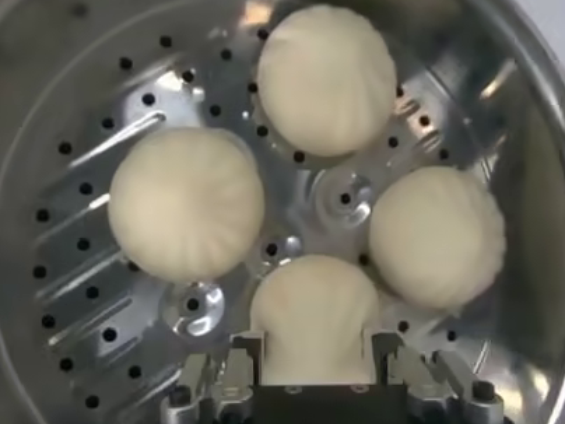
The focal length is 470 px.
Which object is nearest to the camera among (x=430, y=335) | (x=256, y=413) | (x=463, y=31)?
(x=256, y=413)

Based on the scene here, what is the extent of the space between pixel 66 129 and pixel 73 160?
16 mm

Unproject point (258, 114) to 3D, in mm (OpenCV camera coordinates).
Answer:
(-13, -54, 259)

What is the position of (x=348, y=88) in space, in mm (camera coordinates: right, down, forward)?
(32, -59, 225)

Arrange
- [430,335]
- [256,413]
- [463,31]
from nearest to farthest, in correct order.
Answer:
1. [256,413]
2. [463,31]
3. [430,335]

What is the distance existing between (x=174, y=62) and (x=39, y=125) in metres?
0.076

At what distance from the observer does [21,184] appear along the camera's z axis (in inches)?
9.24

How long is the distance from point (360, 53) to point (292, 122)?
0.046 metres

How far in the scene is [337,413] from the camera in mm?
146

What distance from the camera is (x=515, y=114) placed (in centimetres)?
22.7

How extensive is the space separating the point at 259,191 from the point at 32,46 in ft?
0.394

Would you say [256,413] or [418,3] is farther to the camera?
[418,3]

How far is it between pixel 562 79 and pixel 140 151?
19.2 centimetres

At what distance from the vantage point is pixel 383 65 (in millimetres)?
233

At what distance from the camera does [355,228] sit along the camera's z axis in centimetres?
25.8

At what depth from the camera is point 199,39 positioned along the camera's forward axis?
0.843 ft

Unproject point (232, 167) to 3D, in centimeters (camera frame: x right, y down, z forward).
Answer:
(-2.2, -2.0, 20.8)

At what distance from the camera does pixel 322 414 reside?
14.5cm

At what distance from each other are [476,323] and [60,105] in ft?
0.807

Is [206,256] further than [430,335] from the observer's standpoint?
No

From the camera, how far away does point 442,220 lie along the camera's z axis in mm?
219

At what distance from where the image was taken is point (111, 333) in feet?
0.765
